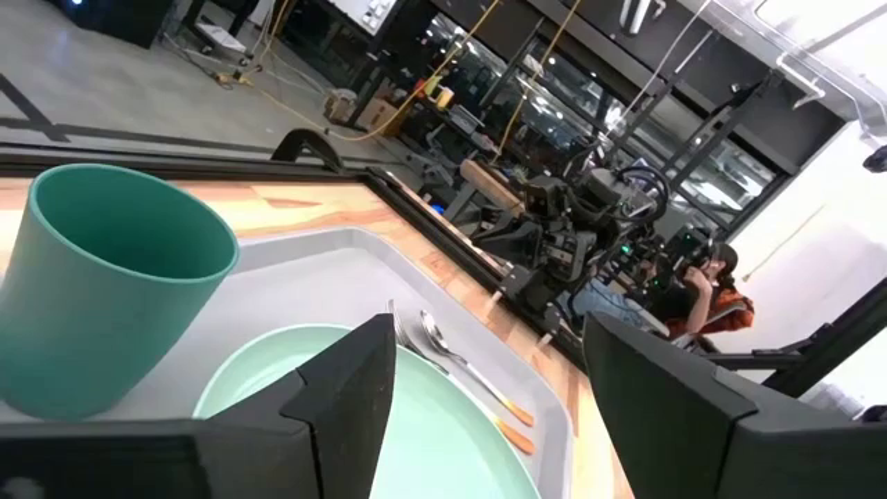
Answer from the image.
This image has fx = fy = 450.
(1) The cup @ <125, 254> — how far ahead of the fingertips along the approach axis, in centimeters?
Solution: About 11.3 centimetres along the axis.
(2) In this image, is the spoon @ <430, 325> less than 20 centimetres from the tips of the fingers? Return a boolean.
Solution: false
(3) Align with the cup @ <125, 254>: left or right?
Solution: The answer is left.
